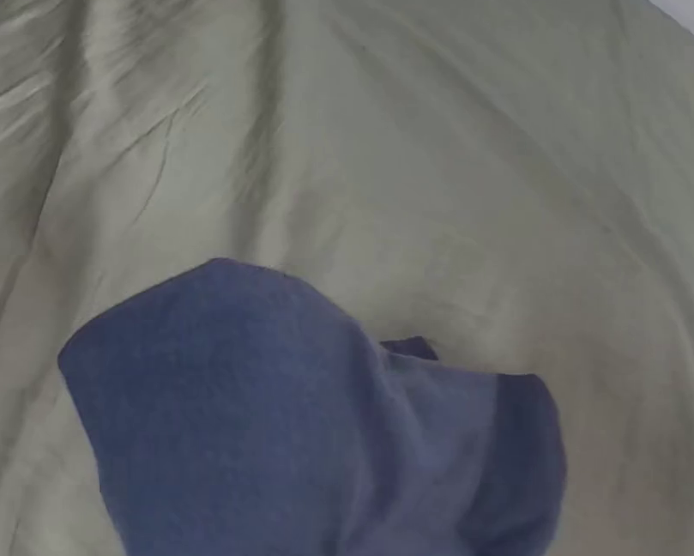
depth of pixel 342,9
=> Around 35.8cm.
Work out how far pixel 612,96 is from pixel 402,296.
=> Around 35.6cm.
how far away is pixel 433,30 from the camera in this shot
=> Around 37.6cm.
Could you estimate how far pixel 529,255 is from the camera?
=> Around 27.4cm.
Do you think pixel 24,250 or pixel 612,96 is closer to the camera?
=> Pixel 24,250.
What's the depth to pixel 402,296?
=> Around 23.4cm.
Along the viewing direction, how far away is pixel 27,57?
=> Around 26.1cm.
